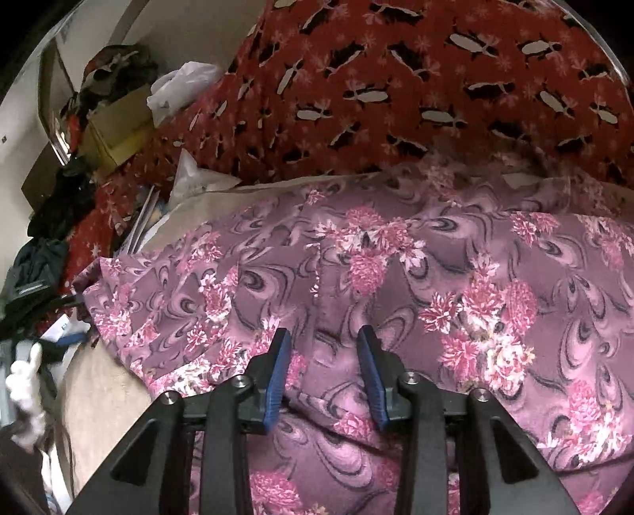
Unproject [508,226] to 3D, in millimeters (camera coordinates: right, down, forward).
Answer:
(110, -24, 109)

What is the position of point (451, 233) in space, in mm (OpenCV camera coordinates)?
(76, -20, 125)

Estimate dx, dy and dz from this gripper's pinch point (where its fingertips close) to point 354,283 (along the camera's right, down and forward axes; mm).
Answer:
(18, -28, 1)

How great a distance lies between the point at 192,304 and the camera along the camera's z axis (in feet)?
0.549

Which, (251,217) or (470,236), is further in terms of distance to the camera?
(251,217)

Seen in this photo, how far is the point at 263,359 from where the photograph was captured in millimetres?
95

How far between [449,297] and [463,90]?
0.225 meters

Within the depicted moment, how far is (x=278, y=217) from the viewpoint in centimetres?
19.8

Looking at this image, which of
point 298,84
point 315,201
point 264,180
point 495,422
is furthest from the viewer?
point 264,180

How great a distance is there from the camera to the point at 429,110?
8.14 inches

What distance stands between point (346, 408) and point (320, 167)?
318 mm

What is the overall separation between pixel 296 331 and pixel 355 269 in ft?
0.152

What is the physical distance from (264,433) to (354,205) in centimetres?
15.2

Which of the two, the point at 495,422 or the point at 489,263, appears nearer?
the point at 495,422

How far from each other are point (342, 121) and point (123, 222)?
674mm

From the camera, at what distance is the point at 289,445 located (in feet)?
0.290

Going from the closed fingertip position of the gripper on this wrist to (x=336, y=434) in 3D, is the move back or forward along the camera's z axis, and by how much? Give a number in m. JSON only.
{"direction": "back", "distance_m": 0.040}

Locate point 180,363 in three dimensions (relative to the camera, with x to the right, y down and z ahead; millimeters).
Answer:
(-90, 62, 132)

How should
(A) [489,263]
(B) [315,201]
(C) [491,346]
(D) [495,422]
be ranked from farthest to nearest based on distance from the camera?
(B) [315,201]
(A) [489,263]
(C) [491,346]
(D) [495,422]

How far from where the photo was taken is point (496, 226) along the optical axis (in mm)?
112

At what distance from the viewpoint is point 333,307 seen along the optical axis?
0.410ft

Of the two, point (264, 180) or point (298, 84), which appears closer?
point (298, 84)

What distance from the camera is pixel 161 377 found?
0.126 meters

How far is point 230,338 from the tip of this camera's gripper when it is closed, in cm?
5.4

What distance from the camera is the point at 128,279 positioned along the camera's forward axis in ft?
0.737

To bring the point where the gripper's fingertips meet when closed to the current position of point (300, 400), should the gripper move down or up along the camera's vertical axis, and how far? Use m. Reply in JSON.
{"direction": "down", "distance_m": 0.024}

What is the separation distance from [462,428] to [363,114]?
0.301m
